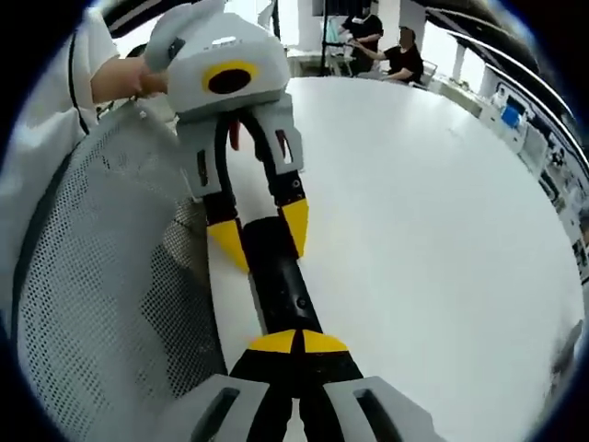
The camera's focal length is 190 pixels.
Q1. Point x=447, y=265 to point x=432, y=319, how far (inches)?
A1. 2.5 in

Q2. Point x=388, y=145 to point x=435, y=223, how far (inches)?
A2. 6.1 in

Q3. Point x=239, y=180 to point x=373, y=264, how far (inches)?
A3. 7.2 in

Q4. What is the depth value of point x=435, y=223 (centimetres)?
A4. 18.6 cm

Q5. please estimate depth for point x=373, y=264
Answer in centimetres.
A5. 16.5 cm

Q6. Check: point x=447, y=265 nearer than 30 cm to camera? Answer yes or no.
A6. Yes

